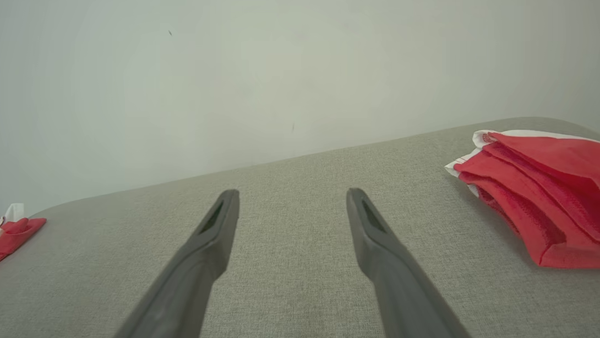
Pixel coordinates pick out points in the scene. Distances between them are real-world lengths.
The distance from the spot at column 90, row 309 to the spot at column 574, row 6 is 79 centimetres.
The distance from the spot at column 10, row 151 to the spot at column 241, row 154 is 64 centimetres.
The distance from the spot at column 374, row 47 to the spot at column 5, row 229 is 67 centimetres.
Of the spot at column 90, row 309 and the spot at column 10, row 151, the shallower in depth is the spot at column 90, row 309.
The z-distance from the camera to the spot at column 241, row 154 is 62 centimetres.
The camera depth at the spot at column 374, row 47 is 49 centimetres.
